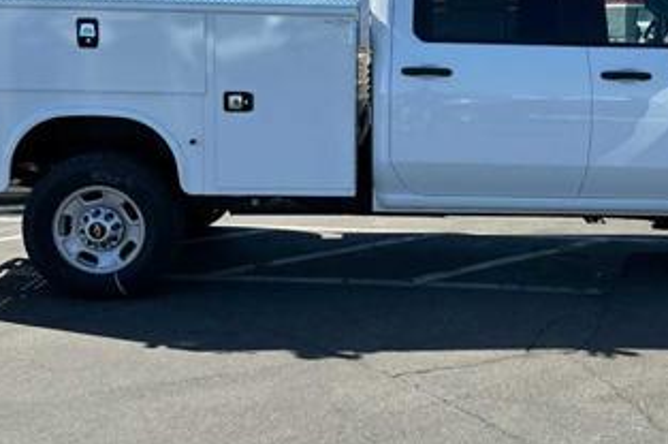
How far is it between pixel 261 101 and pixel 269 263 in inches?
63.7

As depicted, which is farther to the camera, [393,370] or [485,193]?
[485,193]

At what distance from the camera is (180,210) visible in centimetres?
636

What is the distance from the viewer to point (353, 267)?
23.5 ft

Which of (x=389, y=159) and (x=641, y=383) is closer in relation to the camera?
(x=641, y=383)

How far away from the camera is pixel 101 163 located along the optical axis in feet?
20.4

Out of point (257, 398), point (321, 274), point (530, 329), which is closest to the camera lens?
point (257, 398)

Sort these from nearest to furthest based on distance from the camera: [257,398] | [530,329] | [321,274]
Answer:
[257,398] → [530,329] → [321,274]

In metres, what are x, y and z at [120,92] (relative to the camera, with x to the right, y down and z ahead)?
(-1.21, -0.74, 6.04)

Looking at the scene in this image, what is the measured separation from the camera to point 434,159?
600cm

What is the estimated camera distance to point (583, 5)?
19.3ft

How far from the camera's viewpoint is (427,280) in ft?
22.2

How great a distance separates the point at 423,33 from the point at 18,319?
2.79 metres

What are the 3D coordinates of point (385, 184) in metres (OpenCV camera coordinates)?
(0.30, -0.22, 6.14)

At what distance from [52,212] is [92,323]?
718mm

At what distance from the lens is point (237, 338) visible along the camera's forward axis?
5.65m

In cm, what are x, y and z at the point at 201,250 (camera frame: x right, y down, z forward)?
(-96, 20, 781)

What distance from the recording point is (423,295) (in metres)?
6.40

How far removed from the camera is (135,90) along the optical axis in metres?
6.04

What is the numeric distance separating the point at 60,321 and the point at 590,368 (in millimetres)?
2940

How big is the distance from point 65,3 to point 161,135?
905mm

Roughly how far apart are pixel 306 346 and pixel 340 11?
187 centimetres

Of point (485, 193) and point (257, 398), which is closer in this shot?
point (257, 398)
